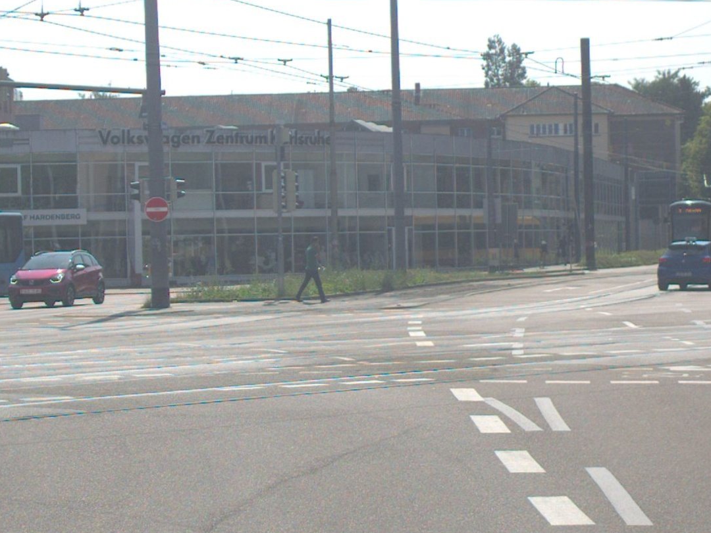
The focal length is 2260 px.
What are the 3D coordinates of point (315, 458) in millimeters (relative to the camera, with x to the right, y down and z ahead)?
(-294, 1402, 16551)

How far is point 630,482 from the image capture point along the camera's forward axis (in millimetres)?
15140

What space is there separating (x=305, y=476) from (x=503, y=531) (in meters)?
3.20

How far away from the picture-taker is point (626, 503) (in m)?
13.8

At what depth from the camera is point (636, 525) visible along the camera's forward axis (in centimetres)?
1290

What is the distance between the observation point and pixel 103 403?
21.3 metres

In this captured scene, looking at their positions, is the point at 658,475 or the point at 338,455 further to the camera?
the point at 338,455

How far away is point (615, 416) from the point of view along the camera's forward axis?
19784 mm

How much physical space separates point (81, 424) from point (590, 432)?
426 cm

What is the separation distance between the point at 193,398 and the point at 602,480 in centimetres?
767

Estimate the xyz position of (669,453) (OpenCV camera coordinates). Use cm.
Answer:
(237, 140, 1708)

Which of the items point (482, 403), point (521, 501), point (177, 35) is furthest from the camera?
point (177, 35)

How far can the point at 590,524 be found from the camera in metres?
12.9

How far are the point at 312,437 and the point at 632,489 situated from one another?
156 inches

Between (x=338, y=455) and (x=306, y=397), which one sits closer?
(x=338, y=455)

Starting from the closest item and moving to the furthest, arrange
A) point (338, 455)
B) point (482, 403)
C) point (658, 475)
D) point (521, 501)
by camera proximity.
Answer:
point (521, 501) → point (658, 475) → point (338, 455) → point (482, 403)

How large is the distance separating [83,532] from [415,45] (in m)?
65.4

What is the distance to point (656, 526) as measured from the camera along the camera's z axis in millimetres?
12830

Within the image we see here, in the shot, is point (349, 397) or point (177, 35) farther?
point (177, 35)

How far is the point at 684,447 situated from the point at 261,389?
6.74 meters

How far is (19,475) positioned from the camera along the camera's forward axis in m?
15.4

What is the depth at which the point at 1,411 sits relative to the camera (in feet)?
67.2

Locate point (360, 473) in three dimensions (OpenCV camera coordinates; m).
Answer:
(0.03, 1.43, 15.67)
